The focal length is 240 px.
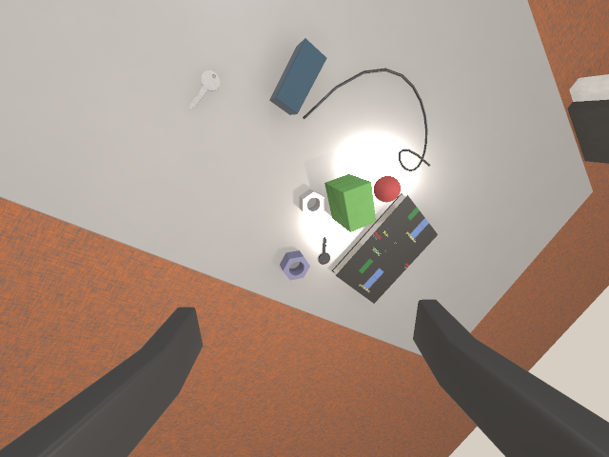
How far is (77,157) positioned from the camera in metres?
0.252

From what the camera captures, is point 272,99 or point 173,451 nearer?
point 272,99

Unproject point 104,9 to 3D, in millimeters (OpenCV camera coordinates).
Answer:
(-181, -197, 220)

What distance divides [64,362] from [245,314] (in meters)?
0.817

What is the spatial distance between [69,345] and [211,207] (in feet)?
4.345

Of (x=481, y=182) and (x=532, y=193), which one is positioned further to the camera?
(x=532, y=193)

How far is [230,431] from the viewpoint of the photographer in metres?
1.672

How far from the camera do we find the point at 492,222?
0.526m

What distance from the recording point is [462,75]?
368 millimetres

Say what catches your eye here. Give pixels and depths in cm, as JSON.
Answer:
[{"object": "nut", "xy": [317, 205], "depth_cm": 35.7}, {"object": "block", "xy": [351, 202], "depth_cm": 31.5}, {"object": "ball", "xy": [386, 188], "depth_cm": 35.6}, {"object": "key", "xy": [206, 86], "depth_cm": 26.3}]

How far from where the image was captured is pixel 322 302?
445mm

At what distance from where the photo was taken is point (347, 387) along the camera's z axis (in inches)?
76.64

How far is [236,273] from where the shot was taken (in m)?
0.364

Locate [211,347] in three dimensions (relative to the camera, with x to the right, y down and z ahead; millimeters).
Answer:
(-516, 658, 1351)

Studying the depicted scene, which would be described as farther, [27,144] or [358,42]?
[358,42]

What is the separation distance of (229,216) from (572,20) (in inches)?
86.44

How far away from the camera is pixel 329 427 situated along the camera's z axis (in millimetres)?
2087

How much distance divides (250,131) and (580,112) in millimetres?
2316
